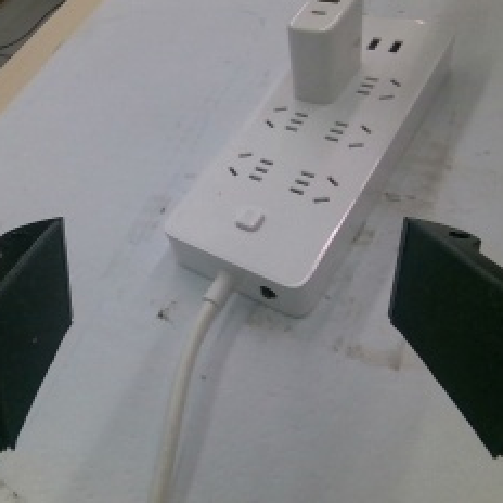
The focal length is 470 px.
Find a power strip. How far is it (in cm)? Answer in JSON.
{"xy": [267, 220], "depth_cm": 24.2}
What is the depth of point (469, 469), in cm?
18.3
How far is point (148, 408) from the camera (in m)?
0.230
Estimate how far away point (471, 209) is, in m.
0.249
